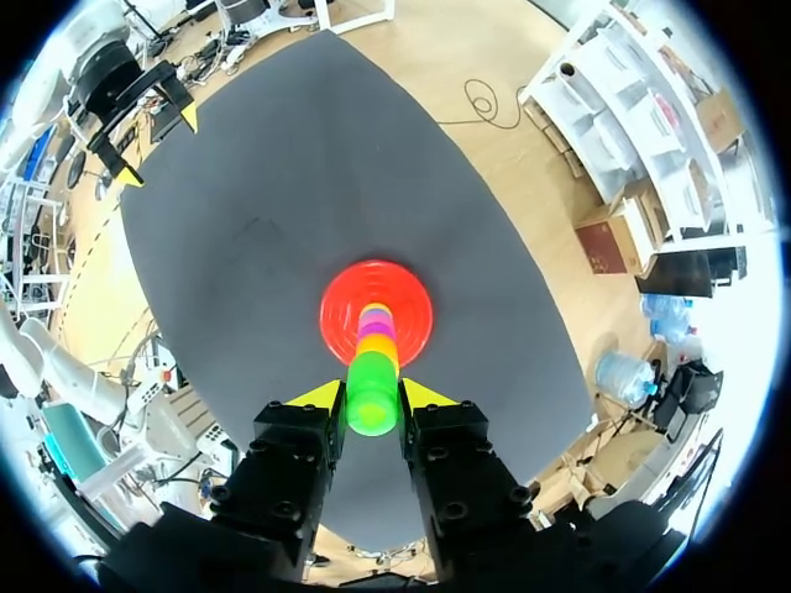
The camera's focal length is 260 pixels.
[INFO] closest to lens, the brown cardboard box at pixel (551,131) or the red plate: the red plate
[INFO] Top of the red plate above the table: 0.021 m
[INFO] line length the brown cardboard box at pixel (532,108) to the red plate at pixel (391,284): 1.564 m
